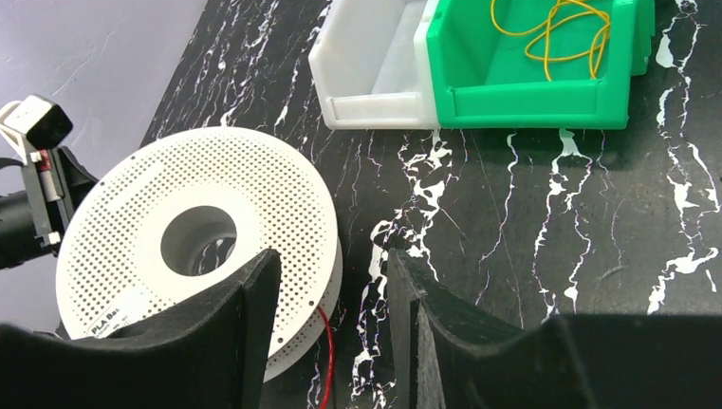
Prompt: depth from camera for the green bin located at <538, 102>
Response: 258 mm

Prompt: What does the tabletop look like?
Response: Black marble with white veins

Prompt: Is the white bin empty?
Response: Yes, it looks empty

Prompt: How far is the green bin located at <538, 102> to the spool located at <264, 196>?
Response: 191 mm

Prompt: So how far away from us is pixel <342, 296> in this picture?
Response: 335 mm

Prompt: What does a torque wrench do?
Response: It tightens a bolt or nut to a set torque.

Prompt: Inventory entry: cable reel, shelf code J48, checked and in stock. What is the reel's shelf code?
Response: J48

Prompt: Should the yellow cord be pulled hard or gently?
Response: Gently

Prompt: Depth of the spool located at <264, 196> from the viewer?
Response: 289 mm

